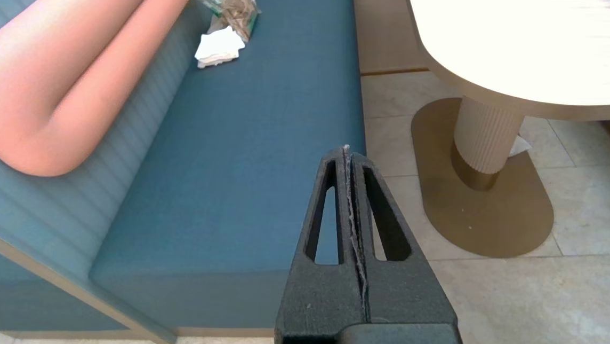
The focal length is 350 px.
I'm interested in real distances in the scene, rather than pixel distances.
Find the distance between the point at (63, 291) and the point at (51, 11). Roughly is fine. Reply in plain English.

The distance from the point at (63, 291) to the point at (51, 11) is 49 cm.

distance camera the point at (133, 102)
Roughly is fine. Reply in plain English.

The point at (133, 102) is at a depth of 77 cm.

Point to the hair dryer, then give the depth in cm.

I don't see the hair dryer anywhere in the frame.

